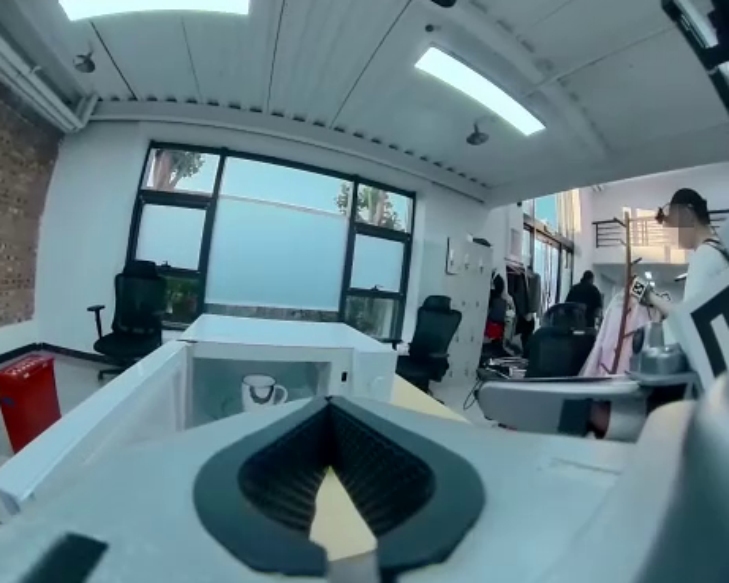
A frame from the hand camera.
- Locate a white cup and estimate the distance from the camera (m). Answer in JSON.
- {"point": [263, 391], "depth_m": 0.5}
- If I'm looking through this camera, how far away is the spot at (302, 296) in m? Answer in JSON.
- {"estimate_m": 2.8}
- Please estimate how far the spot at (408, 395) lies from the spot at (451, 334). Report lengths in m. Answer in JSON.
- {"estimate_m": 1.6}
